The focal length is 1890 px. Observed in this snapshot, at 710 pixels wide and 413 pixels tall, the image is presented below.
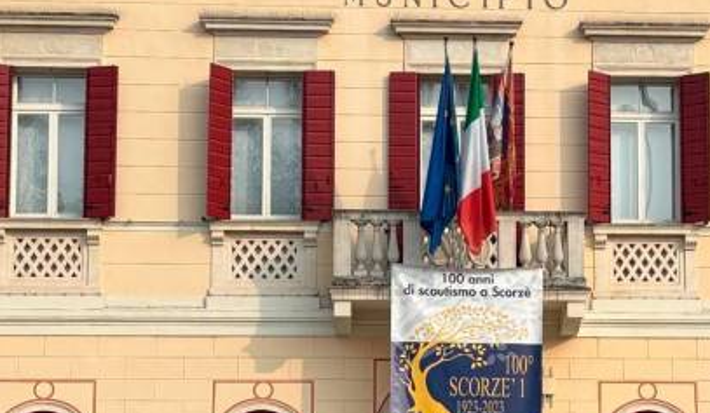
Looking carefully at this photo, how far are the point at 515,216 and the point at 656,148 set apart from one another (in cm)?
221

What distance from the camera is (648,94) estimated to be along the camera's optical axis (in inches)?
877

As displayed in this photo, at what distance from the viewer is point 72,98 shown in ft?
73.1

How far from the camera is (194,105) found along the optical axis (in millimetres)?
22024

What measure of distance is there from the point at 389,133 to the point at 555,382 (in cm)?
346

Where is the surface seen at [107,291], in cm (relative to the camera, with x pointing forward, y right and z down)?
(2158, -280, 97)

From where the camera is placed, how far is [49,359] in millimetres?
21453

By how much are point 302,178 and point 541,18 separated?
3.38m

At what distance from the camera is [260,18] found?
22.1m

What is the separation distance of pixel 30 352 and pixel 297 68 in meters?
4.46

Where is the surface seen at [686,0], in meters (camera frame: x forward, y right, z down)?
(22.23, 3.90, -2.42)

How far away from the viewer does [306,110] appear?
71.9 feet

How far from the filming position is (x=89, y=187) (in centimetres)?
2171

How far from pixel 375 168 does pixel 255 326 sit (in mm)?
2309

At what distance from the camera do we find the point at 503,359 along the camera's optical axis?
2073 centimetres

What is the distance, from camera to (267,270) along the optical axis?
70.7 feet

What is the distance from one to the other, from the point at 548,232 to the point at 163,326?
4.47 m

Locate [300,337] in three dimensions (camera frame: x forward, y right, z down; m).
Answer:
(21.42, -0.61, 1.48)
